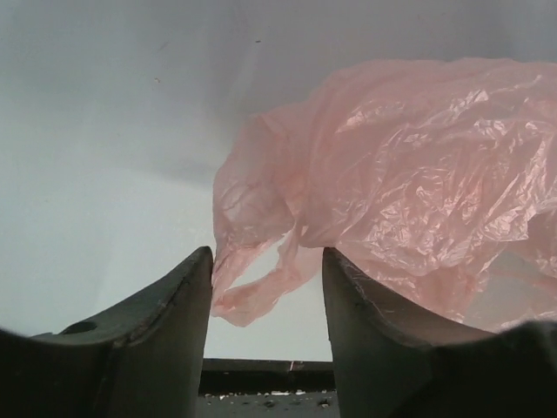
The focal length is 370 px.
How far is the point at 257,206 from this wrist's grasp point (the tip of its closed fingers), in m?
0.020

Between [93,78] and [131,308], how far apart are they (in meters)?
0.139

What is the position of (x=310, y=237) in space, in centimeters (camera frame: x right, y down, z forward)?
(1.4, 1.2, 16.2)

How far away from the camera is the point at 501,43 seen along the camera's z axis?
0.304 meters

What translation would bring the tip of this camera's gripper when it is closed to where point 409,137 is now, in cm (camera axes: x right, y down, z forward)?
(6.6, -5.2, 2.7)

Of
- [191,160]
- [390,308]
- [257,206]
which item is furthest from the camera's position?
[191,160]

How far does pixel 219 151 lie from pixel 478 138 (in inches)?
5.45

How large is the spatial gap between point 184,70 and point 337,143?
0.305ft

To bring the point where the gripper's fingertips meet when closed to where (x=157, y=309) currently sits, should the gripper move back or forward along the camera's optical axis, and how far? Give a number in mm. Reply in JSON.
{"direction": "back", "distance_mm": 64}

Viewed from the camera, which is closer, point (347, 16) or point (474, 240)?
point (474, 240)

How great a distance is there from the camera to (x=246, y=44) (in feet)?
0.683

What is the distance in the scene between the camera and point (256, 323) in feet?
0.951

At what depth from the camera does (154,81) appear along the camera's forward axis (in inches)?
7.58

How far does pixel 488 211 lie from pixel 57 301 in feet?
0.790

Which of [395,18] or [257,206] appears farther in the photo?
[395,18]

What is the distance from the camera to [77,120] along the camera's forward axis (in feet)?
0.598

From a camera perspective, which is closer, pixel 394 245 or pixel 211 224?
pixel 394 245

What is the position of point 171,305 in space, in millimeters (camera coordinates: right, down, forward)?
(-26, 23, 89)

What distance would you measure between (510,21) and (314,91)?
0.189 m

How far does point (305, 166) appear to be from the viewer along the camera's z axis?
0.547 ft

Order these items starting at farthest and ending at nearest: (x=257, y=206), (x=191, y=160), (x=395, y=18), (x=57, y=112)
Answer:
(x=395, y=18)
(x=191, y=160)
(x=57, y=112)
(x=257, y=206)

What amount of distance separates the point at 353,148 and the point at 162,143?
105 millimetres

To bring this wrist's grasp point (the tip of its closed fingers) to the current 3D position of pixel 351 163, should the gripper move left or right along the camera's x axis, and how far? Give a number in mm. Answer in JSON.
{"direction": "right", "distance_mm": 37}

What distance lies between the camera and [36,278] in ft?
0.658

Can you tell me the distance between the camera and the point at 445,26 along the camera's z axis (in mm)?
270

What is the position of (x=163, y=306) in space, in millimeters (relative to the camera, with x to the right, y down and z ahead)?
(-27, 23, 87)

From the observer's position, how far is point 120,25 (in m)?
0.177
